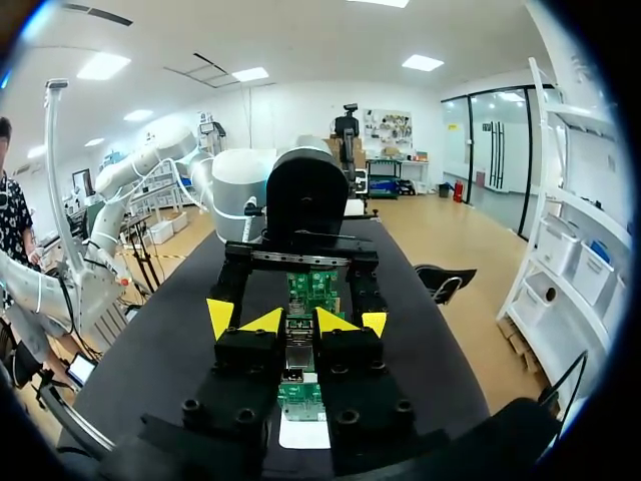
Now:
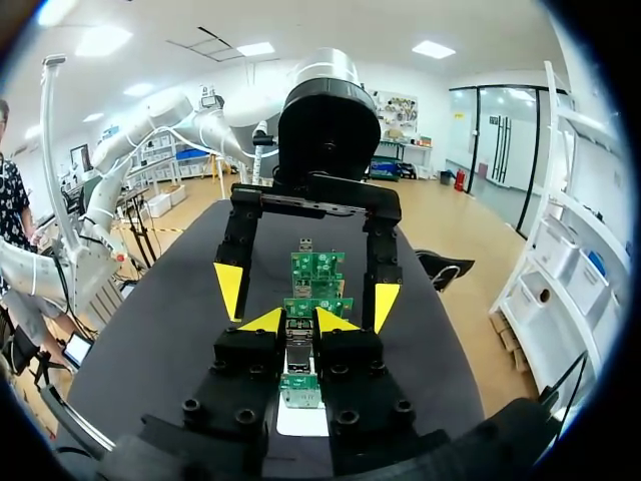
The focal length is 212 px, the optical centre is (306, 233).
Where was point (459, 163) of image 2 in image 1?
[456, 174]
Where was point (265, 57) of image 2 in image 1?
[261, 82]
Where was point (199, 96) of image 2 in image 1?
[198, 123]
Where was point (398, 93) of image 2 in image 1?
[391, 110]
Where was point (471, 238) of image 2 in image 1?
[473, 249]
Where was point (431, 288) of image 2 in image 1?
[430, 301]
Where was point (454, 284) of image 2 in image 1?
[457, 295]
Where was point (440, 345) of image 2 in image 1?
[441, 355]
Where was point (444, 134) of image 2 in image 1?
[439, 147]
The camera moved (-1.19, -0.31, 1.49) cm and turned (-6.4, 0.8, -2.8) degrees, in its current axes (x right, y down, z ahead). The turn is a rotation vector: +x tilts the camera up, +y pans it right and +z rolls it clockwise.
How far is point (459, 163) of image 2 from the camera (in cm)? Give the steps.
Same point in image 1: (456, 174)
Lens distortion: too large to triangulate
Depth by eye ≈ 352.7 cm
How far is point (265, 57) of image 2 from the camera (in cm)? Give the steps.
Same point in image 1: (261, 82)
Lens distortion: too large to triangulate
Depth by eye ≈ 310.2 cm
